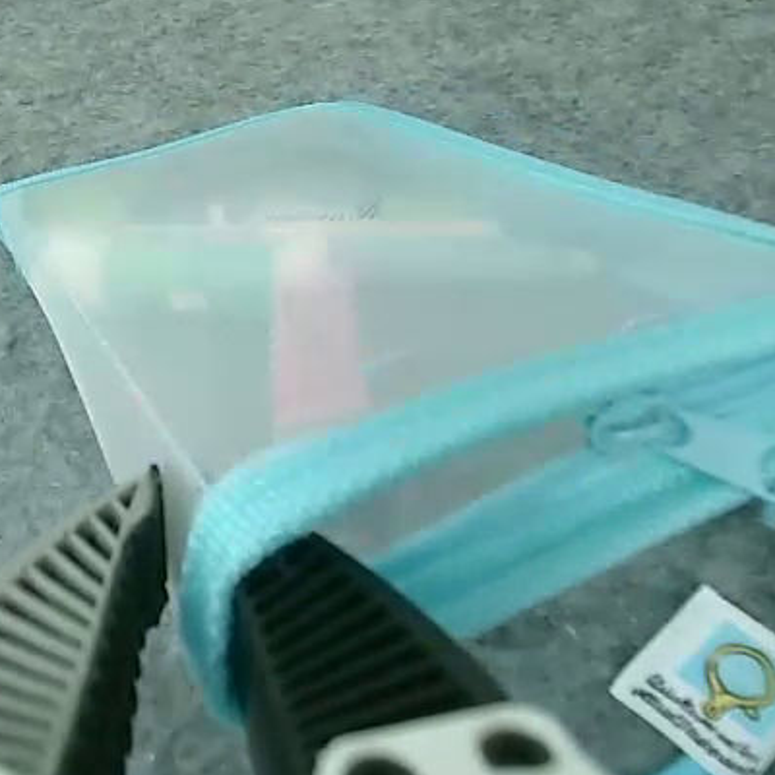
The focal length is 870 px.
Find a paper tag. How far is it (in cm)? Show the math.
Position in the image: (719, 684)
Edge pixels: (676, 743), (766, 629)
Apparent size = sqrt((766 - 676)**2 + (743 - 629)**2) = 145 px
Real size ~ 2.9 cm
Depth = focal length * real size / apparent size = 870 * 2.9 / 145 = 17.4 cm
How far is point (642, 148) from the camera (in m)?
0.239
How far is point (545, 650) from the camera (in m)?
0.175
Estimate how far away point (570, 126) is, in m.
0.247
